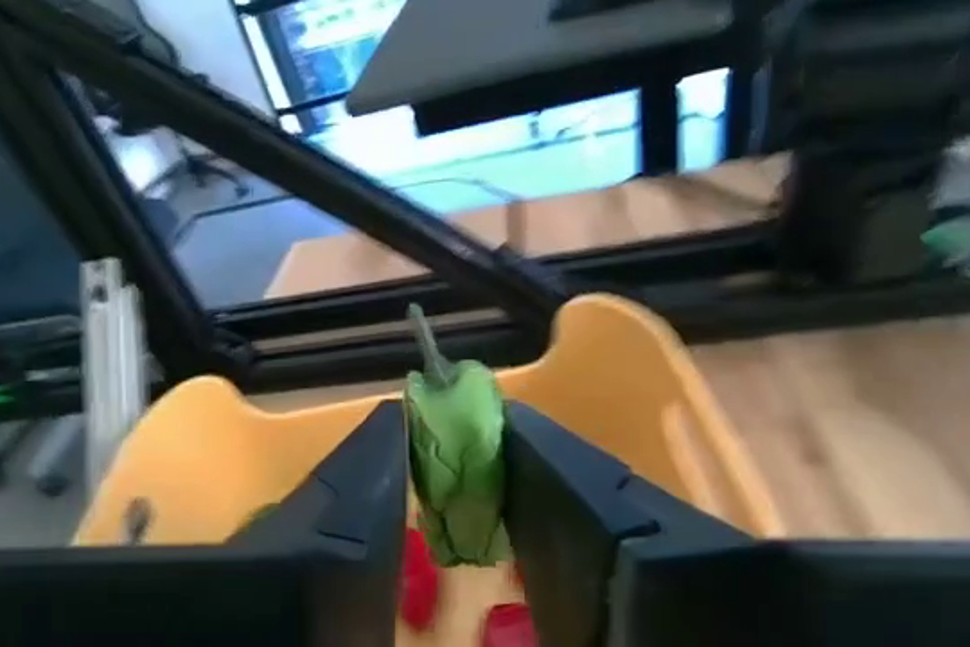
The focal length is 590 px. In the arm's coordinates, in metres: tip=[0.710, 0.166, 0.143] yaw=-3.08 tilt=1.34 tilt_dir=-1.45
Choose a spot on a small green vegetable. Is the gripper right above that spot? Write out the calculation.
Small green vegetable: at (457, 448)
Where the gripper would land: (464, 426)
Gap right in the image ≈ -0.001 m
Gap up in the image ≈ -0.012 m
Image right, in the arm's axes = (cos(yaw), sin(yaw)) = (cos(-3.08), sin(-3.08)) = (-0.998, -0.062)
Image up, in the arm's axes = (-sin(yaw), cos(yaw)) = (0.062, -0.998)
Move = gap right × image right + gap up × image up = -0.001 × (-0.998, -0.062) + (-0.012) × (0.062, -0.998) = (0.000, 0.012) m
Target = tip + move = (0.710, 0.166) + (0.000, 0.012) = (0.710, 0.178) m
Distance to move = √(0.000² + 0.012²) = 0.012 m
Lined up (within 0.02 m)? 0.012 < 0.02, so yes
